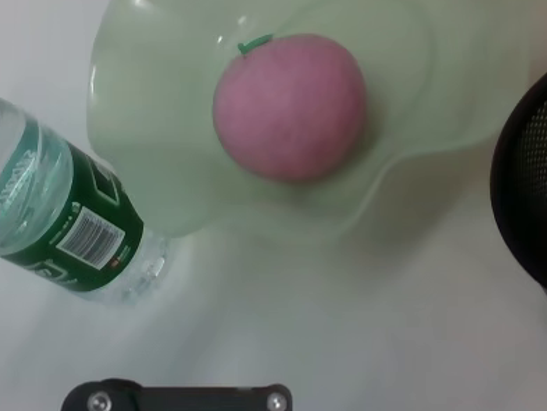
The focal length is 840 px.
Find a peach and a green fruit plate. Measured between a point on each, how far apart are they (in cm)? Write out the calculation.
Peach: pixel (288, 107), depth ≈ 34.1 cm
Green fruit plate: pixel (457, 9), depth ≈ 37.3 cm
Gap in the image plane ≈ 9.1 cm
Depth gap = 37.3 - 34.1 = 3.2 cm
Distance = √(gap in the image plane² + depth gap²) = √(9.1² + 3.2²) = 9.6 cm
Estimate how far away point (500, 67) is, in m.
0.319
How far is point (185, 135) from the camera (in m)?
0.412
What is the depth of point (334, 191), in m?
0.372
